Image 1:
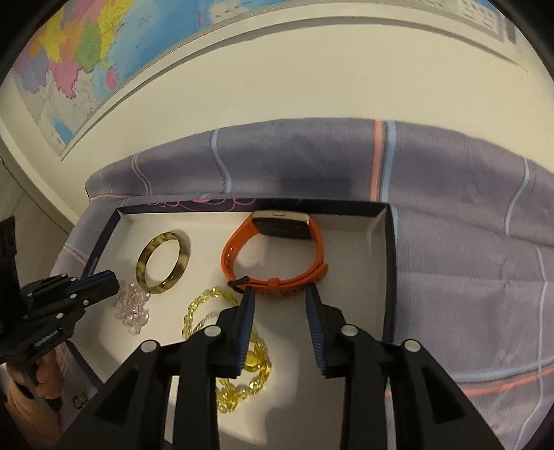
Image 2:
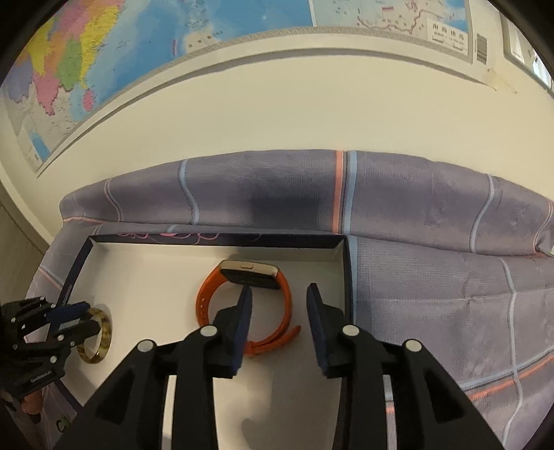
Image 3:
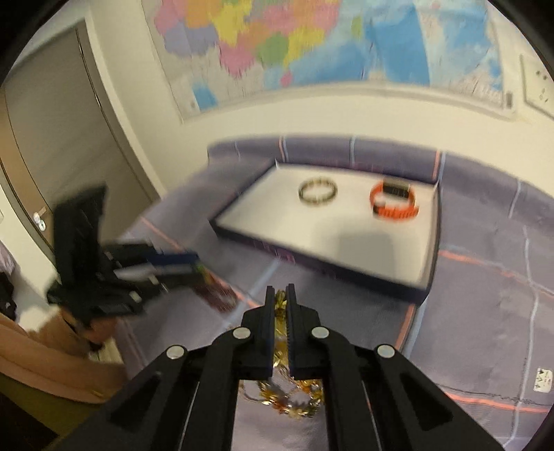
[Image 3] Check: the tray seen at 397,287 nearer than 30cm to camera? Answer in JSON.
{"answer": true}

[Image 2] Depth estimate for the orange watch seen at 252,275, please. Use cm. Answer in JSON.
{"answer_cm": 13.9}

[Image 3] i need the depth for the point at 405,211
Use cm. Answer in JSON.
{"answer_cm": 23.7}

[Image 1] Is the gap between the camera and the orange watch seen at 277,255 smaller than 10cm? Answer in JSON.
{"answer": false}

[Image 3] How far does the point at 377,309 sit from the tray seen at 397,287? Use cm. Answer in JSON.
{"answer_cm": 3.0}

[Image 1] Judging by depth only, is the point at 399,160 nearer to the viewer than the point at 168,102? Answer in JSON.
{"answer": true}

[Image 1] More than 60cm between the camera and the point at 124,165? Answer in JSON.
{"answer": false}

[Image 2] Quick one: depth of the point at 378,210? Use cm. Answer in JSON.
{"answer_cm": 18.7}

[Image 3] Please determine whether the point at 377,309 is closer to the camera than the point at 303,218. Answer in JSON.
{"answer": true}

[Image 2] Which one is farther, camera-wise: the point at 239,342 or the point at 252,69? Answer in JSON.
{"answer": "point at 252,69"}

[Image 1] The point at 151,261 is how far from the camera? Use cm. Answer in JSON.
{"answer_cm": 18.4}

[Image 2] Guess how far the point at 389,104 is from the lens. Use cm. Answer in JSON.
{"answer_cm": 13.0}

